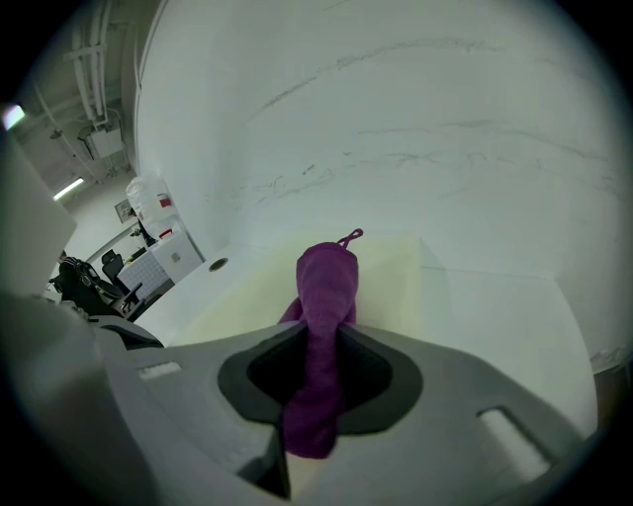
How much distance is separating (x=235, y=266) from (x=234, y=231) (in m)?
0.15

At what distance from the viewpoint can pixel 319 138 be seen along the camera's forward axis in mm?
191

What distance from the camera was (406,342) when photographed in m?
0.07

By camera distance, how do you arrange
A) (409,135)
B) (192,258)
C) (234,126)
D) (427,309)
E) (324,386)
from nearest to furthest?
1. (324,386)
2. (409,135)
3. (427,309)
4. (234,126)
5. (192,258)

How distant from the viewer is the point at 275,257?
1.187ft

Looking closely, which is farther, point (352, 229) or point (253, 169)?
point (253, 169)

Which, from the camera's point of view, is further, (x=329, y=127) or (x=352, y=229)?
(x=352, y=229)

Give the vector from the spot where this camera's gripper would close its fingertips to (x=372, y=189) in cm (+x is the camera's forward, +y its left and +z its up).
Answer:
(9.1, -8.4, 13.9)

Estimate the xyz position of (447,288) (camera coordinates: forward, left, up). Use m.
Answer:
(0.173, -0.188, -0.056)

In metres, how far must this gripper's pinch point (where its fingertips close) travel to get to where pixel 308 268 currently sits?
0.04

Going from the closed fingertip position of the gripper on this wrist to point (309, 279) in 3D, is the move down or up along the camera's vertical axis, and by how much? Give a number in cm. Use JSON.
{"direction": "up", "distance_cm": 3.0}

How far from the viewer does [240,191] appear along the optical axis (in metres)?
0.35

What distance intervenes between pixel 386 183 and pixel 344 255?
0.440 ft

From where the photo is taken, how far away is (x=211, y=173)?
1.231 ft

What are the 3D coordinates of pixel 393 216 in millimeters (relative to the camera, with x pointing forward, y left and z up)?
(204, -111, 48)

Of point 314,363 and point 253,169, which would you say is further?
point 253,169

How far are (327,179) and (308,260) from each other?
0.16m

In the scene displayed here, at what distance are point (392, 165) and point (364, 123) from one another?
0.07 meters

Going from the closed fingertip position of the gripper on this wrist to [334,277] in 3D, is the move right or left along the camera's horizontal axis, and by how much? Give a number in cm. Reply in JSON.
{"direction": "right", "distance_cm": 2.0}

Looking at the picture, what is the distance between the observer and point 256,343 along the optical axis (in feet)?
0.23

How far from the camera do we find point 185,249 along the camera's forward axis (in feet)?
3.06

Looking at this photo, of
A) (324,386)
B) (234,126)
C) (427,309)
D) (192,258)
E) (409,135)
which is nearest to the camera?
(324,386)

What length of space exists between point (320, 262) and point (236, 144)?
1.116 feet

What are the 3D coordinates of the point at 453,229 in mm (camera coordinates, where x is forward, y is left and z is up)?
(165, -188, 27)

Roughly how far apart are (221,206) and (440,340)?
2.008 ft

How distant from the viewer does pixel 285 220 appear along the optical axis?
323 millimetres

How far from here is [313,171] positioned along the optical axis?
0.23m
